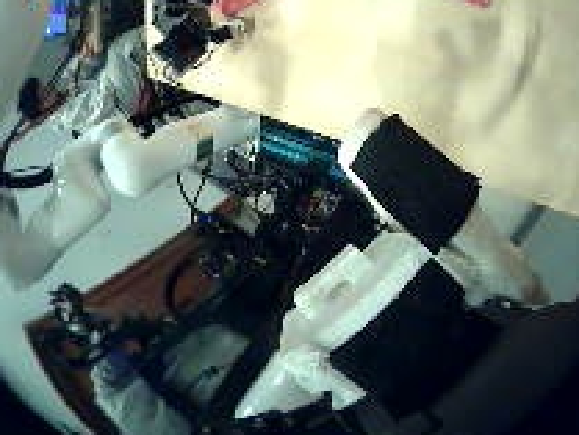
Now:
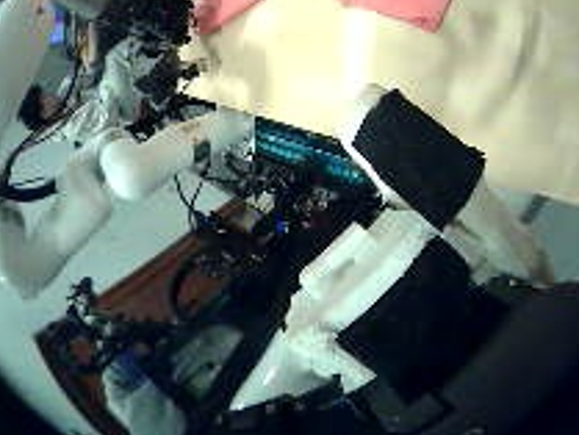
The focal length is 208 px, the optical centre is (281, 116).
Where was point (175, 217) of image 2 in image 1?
[174, 213]
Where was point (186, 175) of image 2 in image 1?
[188, 174]
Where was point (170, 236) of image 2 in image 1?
[167, 232]
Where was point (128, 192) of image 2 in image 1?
[128, 188]
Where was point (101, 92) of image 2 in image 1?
[100, 83]
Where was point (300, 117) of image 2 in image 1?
[306, 118]
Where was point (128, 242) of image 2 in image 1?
[125, 237]
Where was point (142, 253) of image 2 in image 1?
[138, 248]
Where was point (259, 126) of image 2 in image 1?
[264, 125]
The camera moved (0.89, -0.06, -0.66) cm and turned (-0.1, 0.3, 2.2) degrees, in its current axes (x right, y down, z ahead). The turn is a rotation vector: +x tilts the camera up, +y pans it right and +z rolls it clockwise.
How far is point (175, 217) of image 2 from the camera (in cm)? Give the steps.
In image 1: (174, 213)
Lens distortion: too large to triangulate
Estimated depth ≈ 156.4 cm
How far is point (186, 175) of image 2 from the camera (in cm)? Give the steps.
In image 1: (188, 174)
Lens distortion: too large to triangulate
Estimated depth ≈ 214.6 cm
